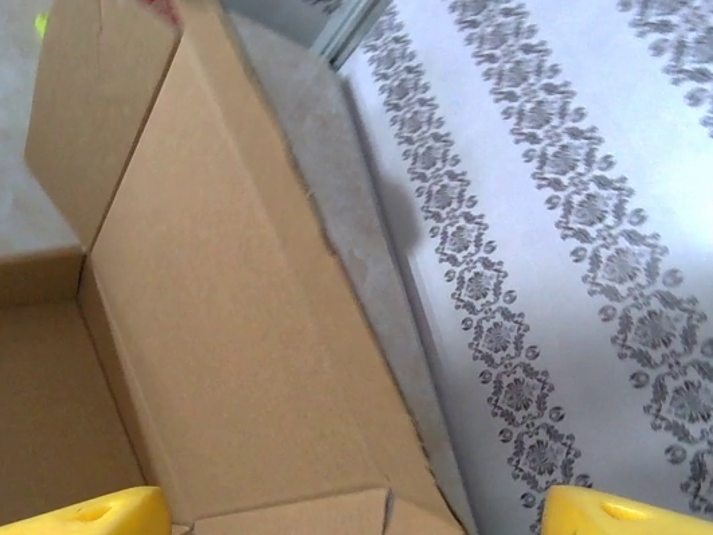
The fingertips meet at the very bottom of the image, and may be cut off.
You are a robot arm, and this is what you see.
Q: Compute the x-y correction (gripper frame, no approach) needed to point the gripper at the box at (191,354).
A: 6.5 cm to the left; 3.2 cm down
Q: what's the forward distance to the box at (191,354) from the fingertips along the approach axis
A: 11.3 cm
